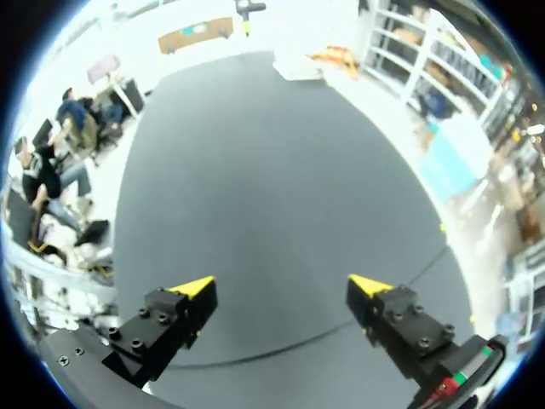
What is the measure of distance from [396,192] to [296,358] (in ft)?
1.160

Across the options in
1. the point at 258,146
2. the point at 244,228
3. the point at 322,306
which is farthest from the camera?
the point at 258,146

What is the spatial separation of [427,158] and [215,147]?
5.993ft

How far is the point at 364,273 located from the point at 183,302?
0.262 meters

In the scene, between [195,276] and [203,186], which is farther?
[203,186]

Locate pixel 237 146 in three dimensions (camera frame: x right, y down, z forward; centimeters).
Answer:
(-9.2, -13.6, 35.4)

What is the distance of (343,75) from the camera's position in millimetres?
2158

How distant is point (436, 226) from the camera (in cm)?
29.4

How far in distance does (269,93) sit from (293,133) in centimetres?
20.9

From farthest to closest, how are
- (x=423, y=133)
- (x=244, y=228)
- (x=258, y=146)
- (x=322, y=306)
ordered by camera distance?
(x=423, y=133) → (x=258, y=146) → (x=244, y=228) → (x=322, y=306)

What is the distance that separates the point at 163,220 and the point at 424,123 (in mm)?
3095

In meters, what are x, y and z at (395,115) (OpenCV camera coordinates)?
(1.491, -1.263, 1.773)

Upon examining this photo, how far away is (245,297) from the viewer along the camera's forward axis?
0.766 feet

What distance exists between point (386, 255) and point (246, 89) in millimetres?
578

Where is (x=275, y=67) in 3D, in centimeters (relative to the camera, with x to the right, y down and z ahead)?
(-2.3, -59.1, 57.0)

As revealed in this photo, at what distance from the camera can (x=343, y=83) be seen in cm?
200.7

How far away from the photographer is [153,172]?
323 mm

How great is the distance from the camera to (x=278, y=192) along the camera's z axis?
309 millimetres

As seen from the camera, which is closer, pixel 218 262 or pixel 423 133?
pixel 218 262

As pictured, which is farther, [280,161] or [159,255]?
[280,161]

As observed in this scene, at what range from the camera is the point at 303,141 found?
36.7cm

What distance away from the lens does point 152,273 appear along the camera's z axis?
9.27 inches

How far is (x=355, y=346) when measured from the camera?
20.2 cm
